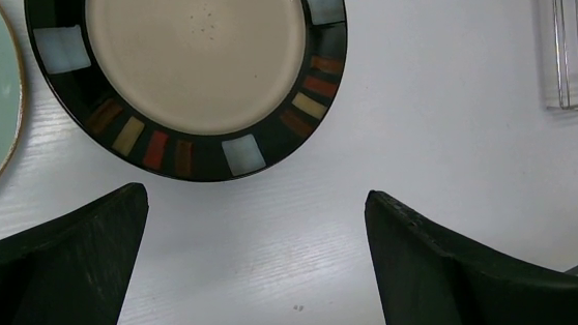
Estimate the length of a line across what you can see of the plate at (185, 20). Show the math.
Physical span ≈ 21.8 cm
Opposite edges: (31, 39), (346, 39)
Span in pixels = 346 − 31 = 315 px
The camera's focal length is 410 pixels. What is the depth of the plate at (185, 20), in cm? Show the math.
Depth = focal length × physical span / span in pixels = 410 × 21.8 / 315 = 28.4 cm
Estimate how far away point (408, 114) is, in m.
0.384
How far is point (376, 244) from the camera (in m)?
0.134
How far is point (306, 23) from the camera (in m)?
0.319
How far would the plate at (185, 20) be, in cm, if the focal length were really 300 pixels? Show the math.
Depth = focal length × physical span / span in pixels = 300 × 21.8 / 315 = 20.8 cm
